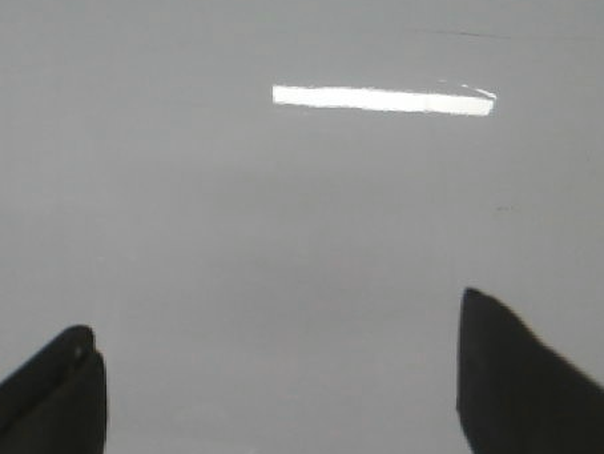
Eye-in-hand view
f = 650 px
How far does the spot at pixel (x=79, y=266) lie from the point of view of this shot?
0.400 metres
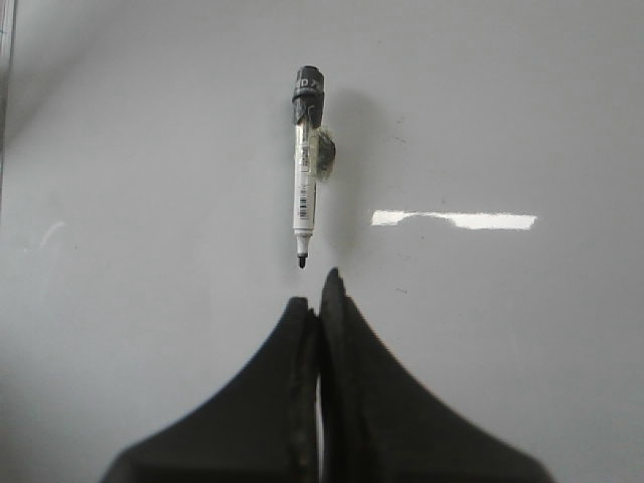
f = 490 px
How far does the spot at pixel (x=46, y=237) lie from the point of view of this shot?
0.361 metres
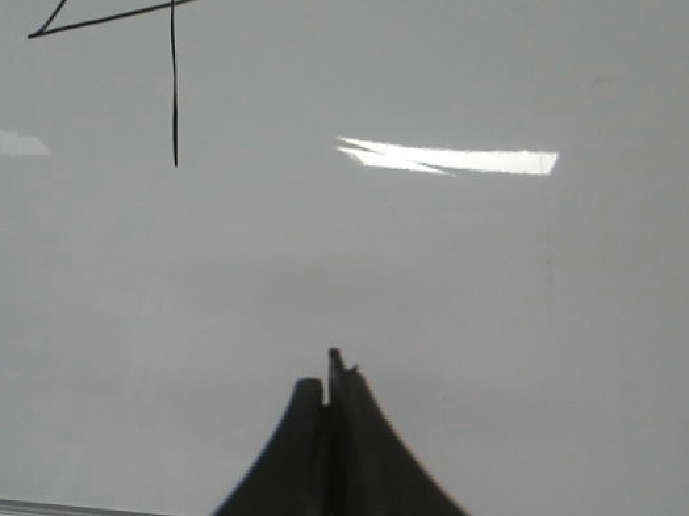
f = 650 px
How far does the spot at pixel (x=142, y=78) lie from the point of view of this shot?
0.342 metres
